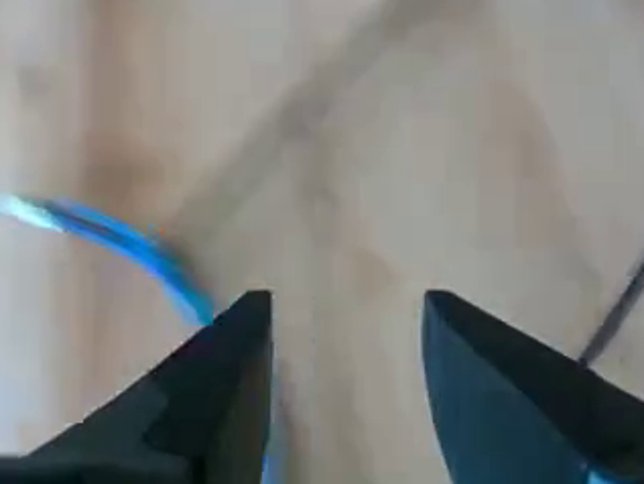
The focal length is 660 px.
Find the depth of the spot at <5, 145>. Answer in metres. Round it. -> 0.31 metres
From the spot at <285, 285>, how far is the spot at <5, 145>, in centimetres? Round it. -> 17 centimetres
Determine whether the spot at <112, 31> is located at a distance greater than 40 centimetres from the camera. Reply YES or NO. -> NO
